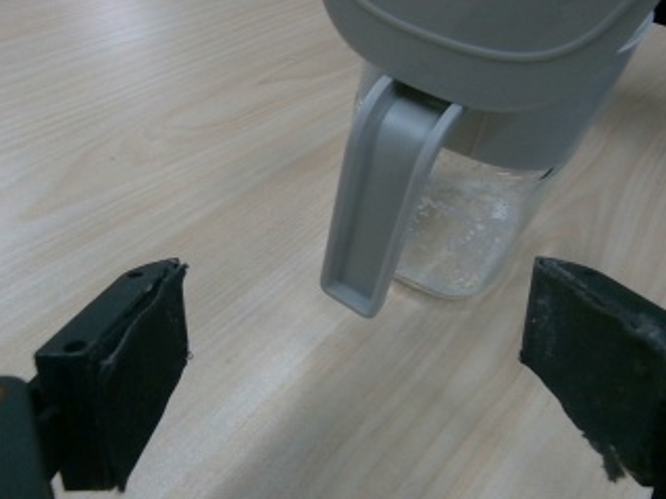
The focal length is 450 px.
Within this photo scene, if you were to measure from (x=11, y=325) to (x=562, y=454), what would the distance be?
0.633ft

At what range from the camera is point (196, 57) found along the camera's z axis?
300 millimetres

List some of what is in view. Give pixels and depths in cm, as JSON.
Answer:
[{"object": "jar", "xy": [473, 227], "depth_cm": 15.6}]

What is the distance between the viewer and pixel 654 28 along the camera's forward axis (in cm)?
42.4

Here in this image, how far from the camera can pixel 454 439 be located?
14.7cm

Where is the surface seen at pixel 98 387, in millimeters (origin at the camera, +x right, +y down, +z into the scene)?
(-34, 20, 64)

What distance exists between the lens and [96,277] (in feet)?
0.569

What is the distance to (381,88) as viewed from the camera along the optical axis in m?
0.115

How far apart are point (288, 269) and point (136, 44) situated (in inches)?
8.72

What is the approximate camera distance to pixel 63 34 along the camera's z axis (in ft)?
0.995

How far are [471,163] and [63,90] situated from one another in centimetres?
24.2

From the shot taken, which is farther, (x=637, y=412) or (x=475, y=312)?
(x=475, y=312)

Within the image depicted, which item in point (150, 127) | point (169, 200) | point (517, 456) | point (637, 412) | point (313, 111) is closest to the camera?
point (637, 412)

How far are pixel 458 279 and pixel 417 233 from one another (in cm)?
2.7

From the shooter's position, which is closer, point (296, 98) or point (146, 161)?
point (146, 161)

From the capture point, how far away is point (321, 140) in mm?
251

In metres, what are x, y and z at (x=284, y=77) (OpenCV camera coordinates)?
(-0.032, -0.112, 0.292)

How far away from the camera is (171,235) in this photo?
192 millimetres
